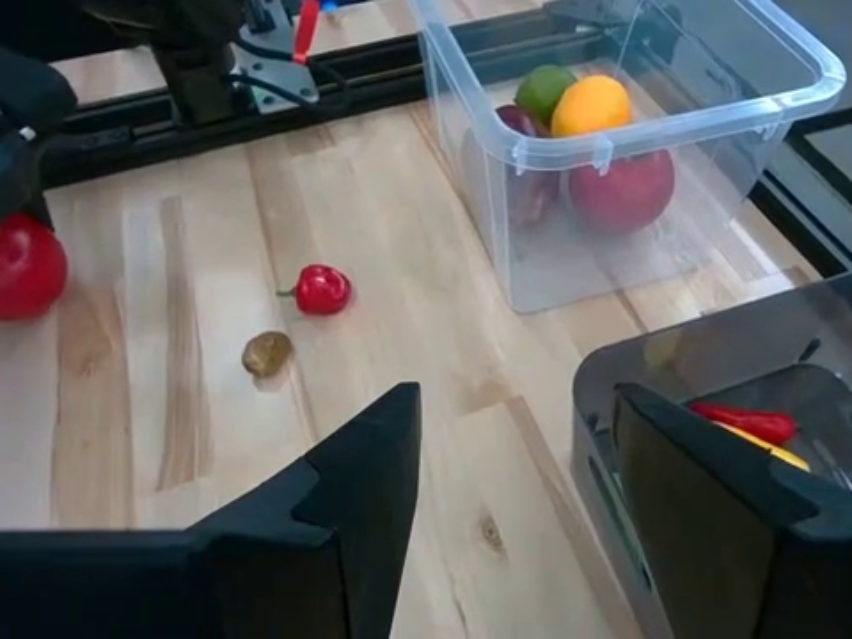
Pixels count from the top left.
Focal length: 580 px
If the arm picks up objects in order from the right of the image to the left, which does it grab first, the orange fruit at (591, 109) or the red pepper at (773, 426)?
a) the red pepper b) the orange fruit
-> a
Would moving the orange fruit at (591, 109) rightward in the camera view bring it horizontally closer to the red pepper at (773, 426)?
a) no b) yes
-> b
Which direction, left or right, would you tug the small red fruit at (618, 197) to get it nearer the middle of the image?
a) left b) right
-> a
